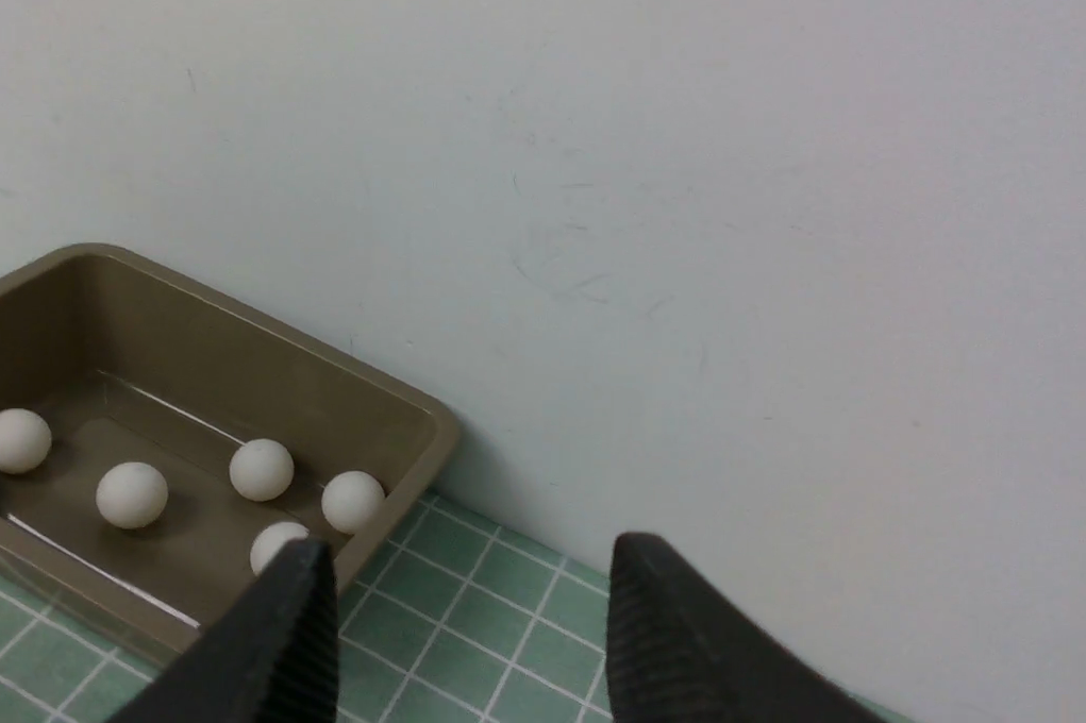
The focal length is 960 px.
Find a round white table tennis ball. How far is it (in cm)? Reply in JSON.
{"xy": [132, 487], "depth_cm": 57.4}
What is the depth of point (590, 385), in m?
0.564
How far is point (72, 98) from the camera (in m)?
0.617
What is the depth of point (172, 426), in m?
0.660
